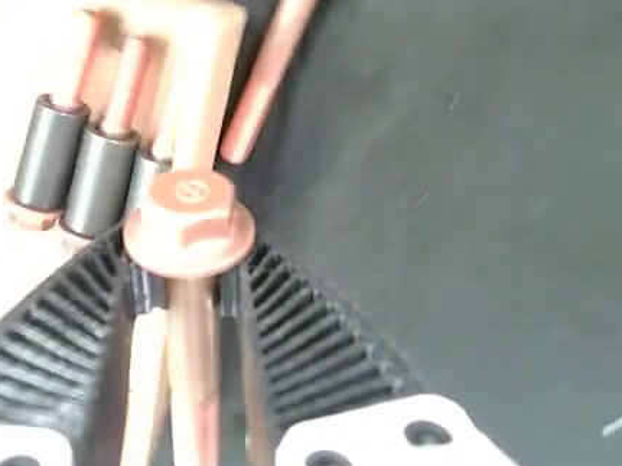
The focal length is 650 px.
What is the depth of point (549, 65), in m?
0.183
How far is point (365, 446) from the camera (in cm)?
7.3
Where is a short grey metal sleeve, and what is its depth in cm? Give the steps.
Pixel: (52, 136)
Edges: (23, 147), (74, 161)
Size in the image = √((74 − 23)² + (161 − 147)²) = 53 px
Actual size ≈ 1.6 cm
Depth = focal length × actual size / size in the image = 650 × 1.6 / 53 = 19.6 cm
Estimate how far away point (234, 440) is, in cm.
22.9
